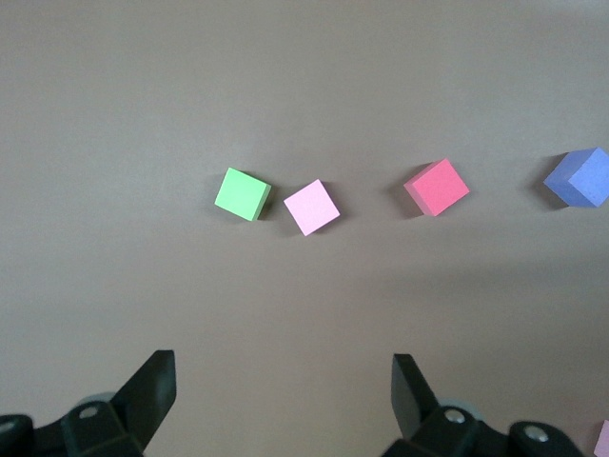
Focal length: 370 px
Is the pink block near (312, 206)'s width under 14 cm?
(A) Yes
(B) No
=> A
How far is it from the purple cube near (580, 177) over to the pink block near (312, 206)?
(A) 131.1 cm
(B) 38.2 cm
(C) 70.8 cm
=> B
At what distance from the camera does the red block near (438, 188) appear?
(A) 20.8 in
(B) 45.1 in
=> A
